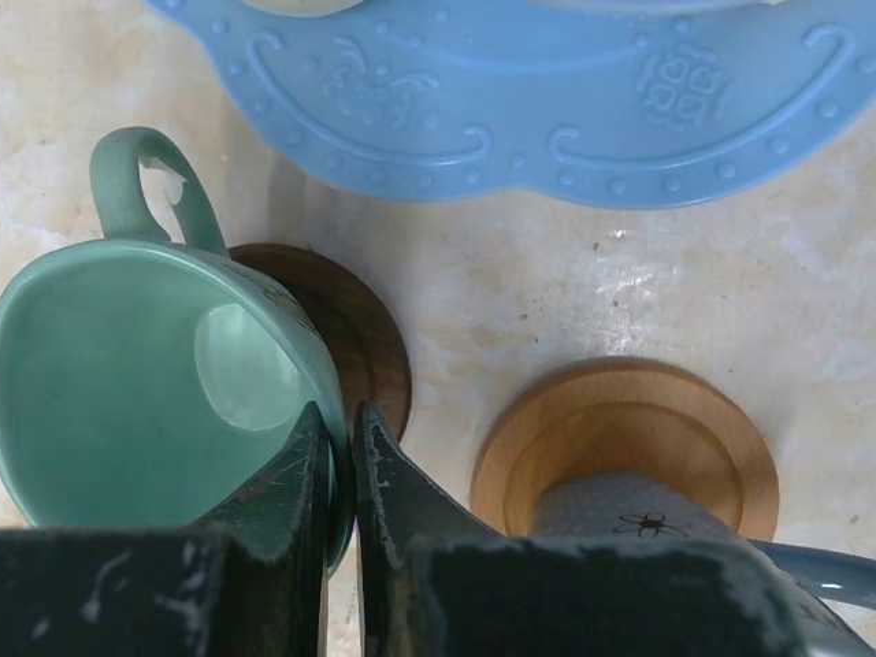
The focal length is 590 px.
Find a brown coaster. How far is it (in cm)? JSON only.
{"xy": [622, 414], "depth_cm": 17.5}
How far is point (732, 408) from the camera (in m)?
0.17
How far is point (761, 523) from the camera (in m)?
0.17
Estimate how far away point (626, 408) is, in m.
0.17
